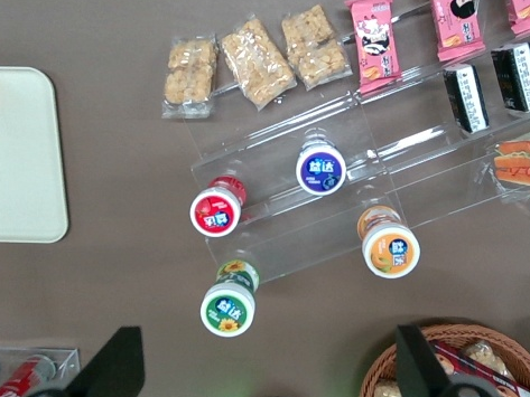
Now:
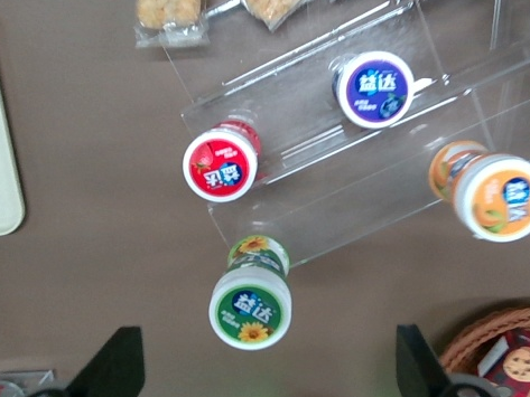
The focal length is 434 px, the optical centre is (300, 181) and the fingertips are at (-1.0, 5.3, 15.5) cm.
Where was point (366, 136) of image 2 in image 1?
[314, 199]
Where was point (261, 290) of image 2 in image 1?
[235, 298]
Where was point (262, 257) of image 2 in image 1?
[239, 276]
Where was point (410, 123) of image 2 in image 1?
[346, 191]
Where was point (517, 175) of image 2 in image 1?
[398, 237]
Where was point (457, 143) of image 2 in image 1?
[376, 207]
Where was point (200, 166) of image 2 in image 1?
[201, 212]
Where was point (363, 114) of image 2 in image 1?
[311, 186]
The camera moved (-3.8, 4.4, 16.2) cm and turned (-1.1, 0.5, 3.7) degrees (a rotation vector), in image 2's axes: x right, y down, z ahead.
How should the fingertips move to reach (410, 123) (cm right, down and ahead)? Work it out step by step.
Same point in image 1: (346, 191)
Lens distortion: small
Without the rotation = (346, 191) rotated by (1.1, -0.5, -3.7) degrees = (342, 180)
Disparity in x = 342 - 410 = -68 px
Pixels from centre = 342 - 300 = 42 px
Depth = (focal length * move right - pixels from centre * move ahead) / disparity = (434 * (-3.8) - 42 * 16.2) / (-68) = (-1649.2 - 680.4) / (-68) = -2329.6 / (-68) = 34.3 cm
Right of the camera = (x - centre x) * depth / focal length = (410 - 300) * 34.3 / 434 = 8.7 cm
Down from the camera = (y - centre y) * depth / focal length = (123 - 181) * 34.3 / 434 = -4.6 cm
Offset = (right, down, depth) - fingertips = (8.7, -4.6, 34.3) - (-1.0, 5.3, 15.5) = (9.7, -9.9, 18.8) cm
Between the fingers? no
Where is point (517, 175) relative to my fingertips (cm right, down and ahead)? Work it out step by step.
Same point in image 1: (398, 237)
Lens distortion: small
Without the rotation = (398, 237) rotated by (1.1, -0.5, -3.7) degrees = (397, 222)
Disparity in x = 397 - 517 = -120 px
Pixels from centre = 397 - 300 = 97 px
Depth = (focal length * move right - pixels from centre * move ahead) / disparity = (434 * (-3.8) - 97 * 16.2) / (-120) = (-1649.2 - 1571.4) / (-120) = -3220.6 / (-120) = 26.8 cm
Right of the camera = (x - centre x) * depth / focal length = (517 - 300) * 26.8 / 434 = 13.4 cm
Down from the camera = (y - centre y) * depth / focal length = (175 - 181) * 26.8 / 434 = -0.4 cm
Offset = (right, down, depth) - fingertips = (13.4, -0.4, 26.8) - (-1.0, 5.3, 15.5) = (14.4, -5.7, 11.3) cm
Between the fingers? no
